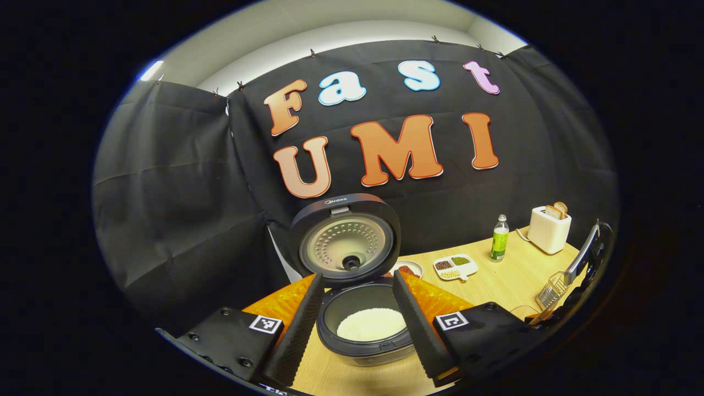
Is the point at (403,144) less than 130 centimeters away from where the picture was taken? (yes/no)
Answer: Yes
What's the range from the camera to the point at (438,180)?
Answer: 69.2 centimeters
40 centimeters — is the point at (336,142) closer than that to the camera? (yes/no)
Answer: No
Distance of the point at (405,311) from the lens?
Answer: 9.3 centimeters
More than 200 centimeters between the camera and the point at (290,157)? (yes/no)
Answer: No
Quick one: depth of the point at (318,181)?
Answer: 85.7 centimeters
